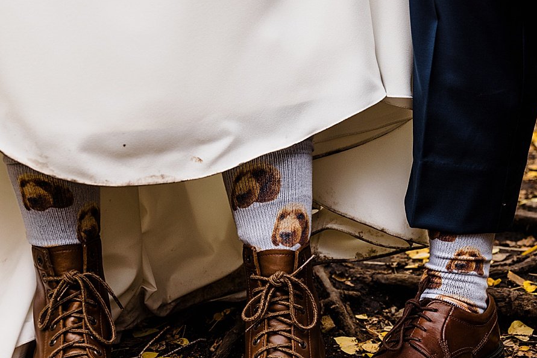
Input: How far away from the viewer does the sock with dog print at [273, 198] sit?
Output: 1.52 m
